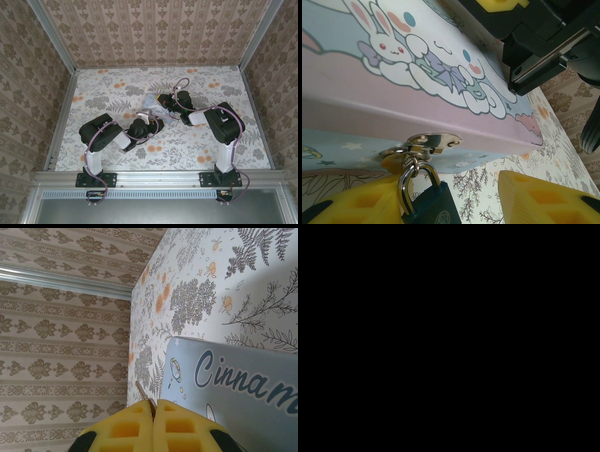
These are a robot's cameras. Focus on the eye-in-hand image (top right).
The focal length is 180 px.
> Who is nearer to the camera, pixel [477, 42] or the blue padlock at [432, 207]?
the blue padlock at [432, 207]
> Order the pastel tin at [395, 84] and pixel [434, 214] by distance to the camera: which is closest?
the pastel tin at [395, 84]
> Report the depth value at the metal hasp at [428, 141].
roughly 2.8 in
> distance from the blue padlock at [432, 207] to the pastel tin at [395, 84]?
roughly 2.3 in
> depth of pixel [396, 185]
roughly 3.0 in
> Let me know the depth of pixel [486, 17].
roughly 3.3 in
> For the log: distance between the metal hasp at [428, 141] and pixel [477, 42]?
roughly 2.7 in
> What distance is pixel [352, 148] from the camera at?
roughly 2.6 in
